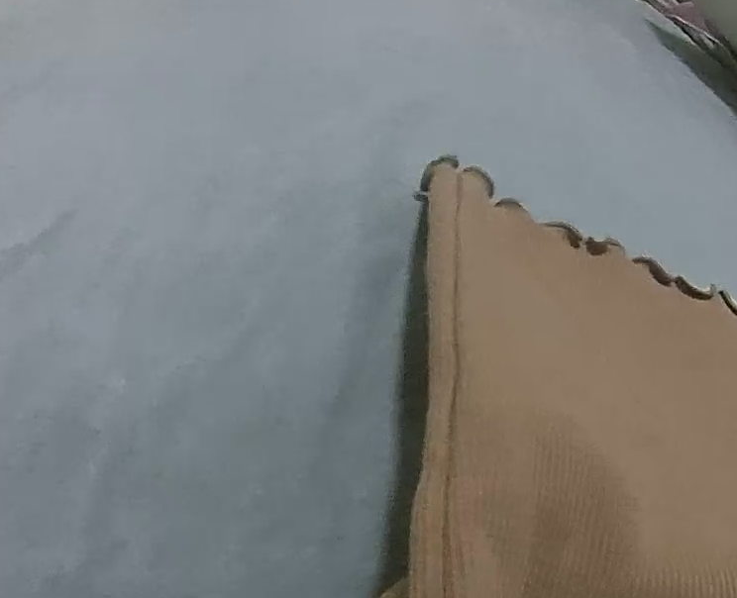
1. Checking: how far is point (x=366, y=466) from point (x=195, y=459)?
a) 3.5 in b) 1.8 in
b)
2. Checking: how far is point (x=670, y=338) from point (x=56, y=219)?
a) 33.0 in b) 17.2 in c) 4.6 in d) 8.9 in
d)
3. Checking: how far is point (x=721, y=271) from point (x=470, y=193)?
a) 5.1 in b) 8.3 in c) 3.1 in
b)
